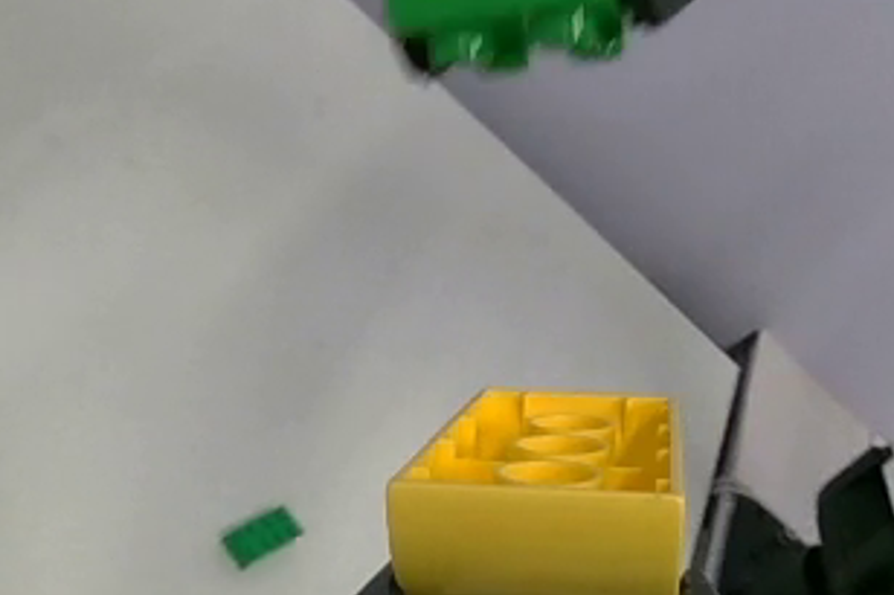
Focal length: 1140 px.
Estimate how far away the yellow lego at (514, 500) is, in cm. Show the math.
Real span ≈ 3.1 cm
Opposite edges: (390, 493), (683, 510)
Span in pixels = √((683 - 390)² + (510 - 493)²) = 293 px
Depth = focal length × real span / span in pixels = 1140 × 3.1 / 293 = 12.1 cm
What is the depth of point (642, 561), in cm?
12.2
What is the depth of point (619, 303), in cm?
78.3
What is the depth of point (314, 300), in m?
0.582
